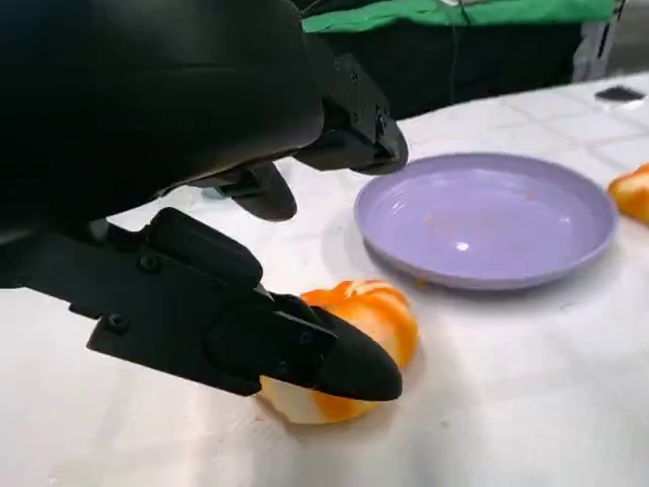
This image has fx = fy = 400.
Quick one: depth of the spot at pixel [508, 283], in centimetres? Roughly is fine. The spot at pixel [508, 283] sits about 25 cm away.
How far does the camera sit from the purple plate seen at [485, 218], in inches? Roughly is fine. Roughly 14 in from the viewpoint.
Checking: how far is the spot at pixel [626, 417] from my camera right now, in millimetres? Close to 195 mm.
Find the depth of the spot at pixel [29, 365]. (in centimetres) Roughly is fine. 27 cm from the camera.
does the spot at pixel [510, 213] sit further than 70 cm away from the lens no
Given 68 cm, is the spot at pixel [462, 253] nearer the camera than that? yes
